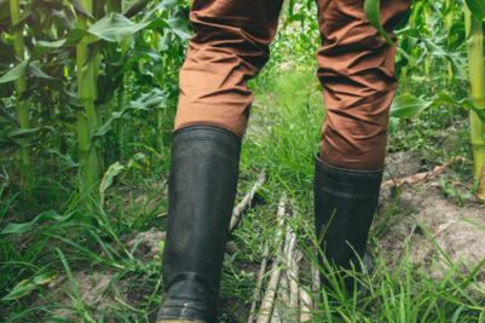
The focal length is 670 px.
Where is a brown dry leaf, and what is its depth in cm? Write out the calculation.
Pixel: (423, 176)
Endpoints: (382, 186), (467, 160)
Size in pixels = sqrt((467 - 382)^2 + (186 - 160)^2) = 89 px
Real size: about 21.2 cm
Depth = focal length * real size / size in pixels = 670 * 21.2 / 89 = 159.6 cm
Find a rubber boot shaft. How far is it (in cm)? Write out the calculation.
Pixel: (198, 221)
Endpoints: (186, 318), (208, 127)
Size in pixels = sqrt((208 - 186)^2 + (318 - 127)^2) = 192 px
Real size: about 31.6 cm
Depth = focal length * real size / size in pixels = 670 * 31.6 / 192 = 110.3 cm
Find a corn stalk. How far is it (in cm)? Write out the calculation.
Pixel: (477, 88)
Endpoints: (467, 6), (481, 192)
Size in pixels = sqrt((481 - 467)^2 + (192 - 6)^2) = 187 px
Real size: about 41.7 cm
Depth = focal length * real size / size in pixels = 670 * 41.7 / 187 = 149.4 cm
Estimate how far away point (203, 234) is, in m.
1.093
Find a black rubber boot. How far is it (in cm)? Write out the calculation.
Pixel: (345, 215)
Endpoints: (342, 168), (350, 293)
Size in pixels = sqrt((350 - 342)^2 + (293 - 168)^2) = 125 px
Real size: about 22.2 cm
Depth = focal length * real size / size in pixels = 670 * 22.2 / 125 = 119.0 cm
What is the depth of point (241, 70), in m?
1.179
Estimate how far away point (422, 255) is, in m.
1.340
